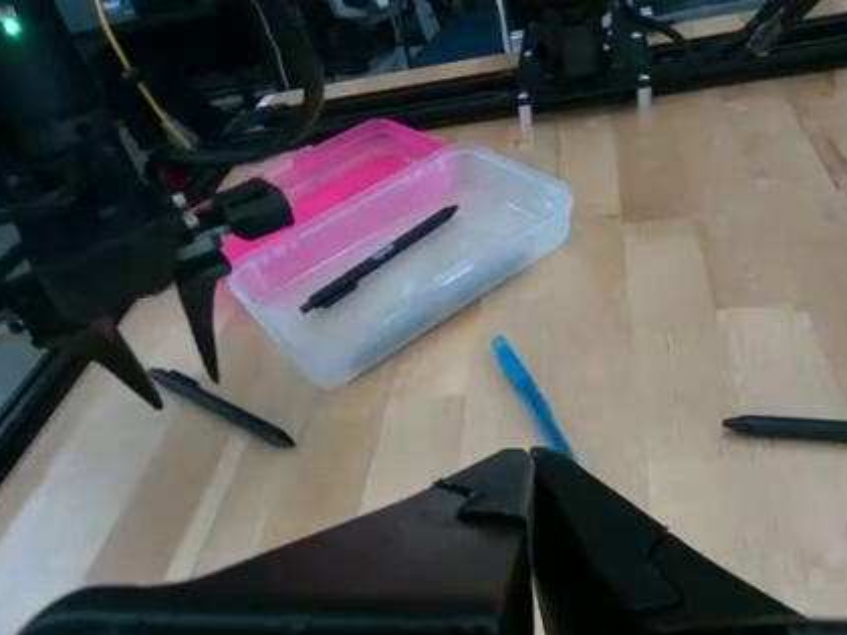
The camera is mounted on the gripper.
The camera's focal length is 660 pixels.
Which side of the black pen near (335, 291) is its near side to the gripper, left or right, as the camera sees it?
A. left
B. right
=> B
Which direction, left or right, do you sweep the black pen near (335, 291) to get it closer to the gripper, as the camera sees it?
A. right
B. left
=> A
